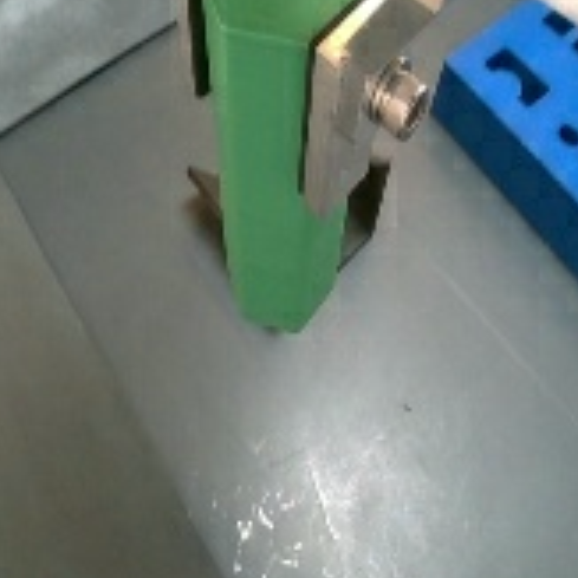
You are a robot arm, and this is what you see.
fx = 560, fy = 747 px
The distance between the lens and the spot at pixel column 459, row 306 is 45.6 centimetres.
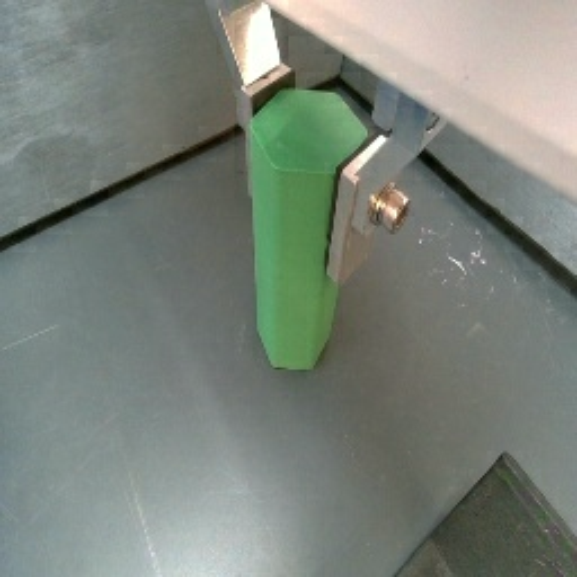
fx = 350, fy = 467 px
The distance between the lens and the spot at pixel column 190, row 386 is 18.8 centimetres.
